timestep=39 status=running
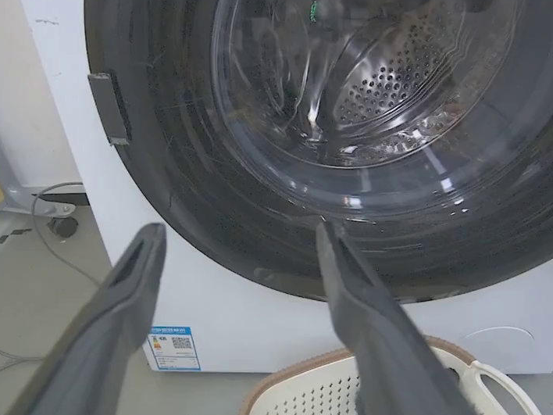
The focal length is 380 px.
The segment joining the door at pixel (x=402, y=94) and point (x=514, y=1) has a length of 12 cm.
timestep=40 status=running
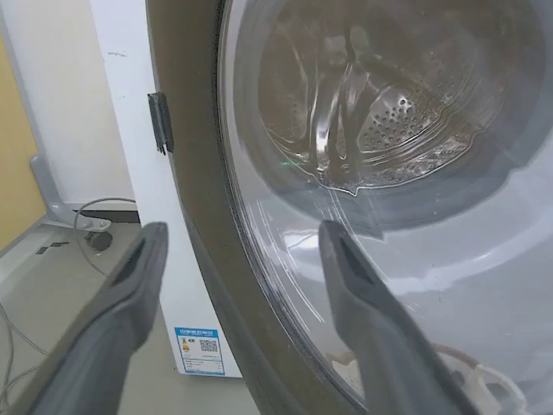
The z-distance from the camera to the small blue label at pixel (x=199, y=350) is 60 cm.
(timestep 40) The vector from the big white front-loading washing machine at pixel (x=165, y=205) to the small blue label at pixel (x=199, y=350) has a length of 27 cm.
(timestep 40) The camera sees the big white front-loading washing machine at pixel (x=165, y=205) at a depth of 46 cm.
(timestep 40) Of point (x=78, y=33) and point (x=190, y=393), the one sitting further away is point (x=78, y=33).
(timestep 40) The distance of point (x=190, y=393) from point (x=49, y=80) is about 83 cm.
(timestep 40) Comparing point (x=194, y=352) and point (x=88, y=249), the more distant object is point (x=88, y=249).
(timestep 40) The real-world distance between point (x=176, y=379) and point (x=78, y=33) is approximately 81 cm.
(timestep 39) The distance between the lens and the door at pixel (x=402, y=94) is 39 cm.
